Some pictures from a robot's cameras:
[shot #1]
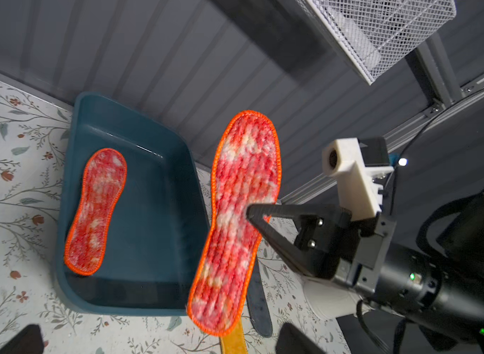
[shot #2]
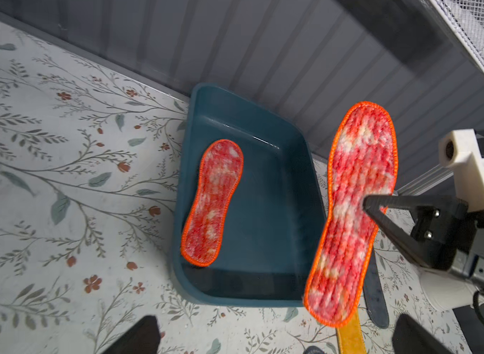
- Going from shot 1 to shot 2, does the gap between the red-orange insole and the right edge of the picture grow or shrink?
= shrink
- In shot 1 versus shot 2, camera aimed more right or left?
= right
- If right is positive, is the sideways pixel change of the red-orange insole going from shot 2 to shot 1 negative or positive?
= negative
